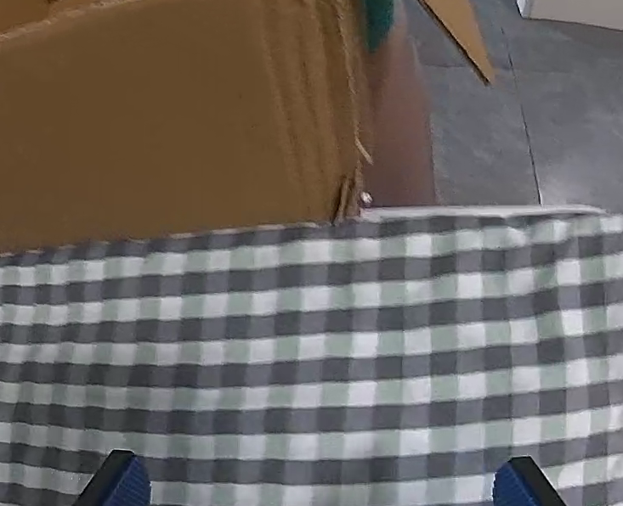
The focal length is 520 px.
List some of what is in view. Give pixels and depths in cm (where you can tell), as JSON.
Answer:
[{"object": "cardboard box", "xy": [86, 131]}, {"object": "checked cloth", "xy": [323, 343], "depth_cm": 21.9}]

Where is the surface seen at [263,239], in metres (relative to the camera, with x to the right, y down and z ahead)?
(-0.022, -0.006, 0.242)

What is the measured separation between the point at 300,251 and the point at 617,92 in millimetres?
1157

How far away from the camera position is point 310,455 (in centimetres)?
20.0

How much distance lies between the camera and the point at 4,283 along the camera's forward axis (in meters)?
0.244

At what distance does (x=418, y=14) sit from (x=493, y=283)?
3.624 feet

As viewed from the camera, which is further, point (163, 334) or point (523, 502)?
point (163, 334)

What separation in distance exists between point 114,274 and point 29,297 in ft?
0.167

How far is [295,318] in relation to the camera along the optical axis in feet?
0.737

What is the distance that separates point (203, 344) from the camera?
0.730 feet

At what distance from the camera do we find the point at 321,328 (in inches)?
8.75

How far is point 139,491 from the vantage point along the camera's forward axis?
0.344ft

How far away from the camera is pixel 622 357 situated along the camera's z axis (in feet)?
0.660

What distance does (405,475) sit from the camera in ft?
0.634

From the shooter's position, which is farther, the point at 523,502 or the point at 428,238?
the point at 428,238

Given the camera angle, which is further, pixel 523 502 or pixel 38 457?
pixel 38 457

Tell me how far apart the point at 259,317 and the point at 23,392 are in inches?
4.86

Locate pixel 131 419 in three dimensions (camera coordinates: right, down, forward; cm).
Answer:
(-8.0, 7.1, 20.9)
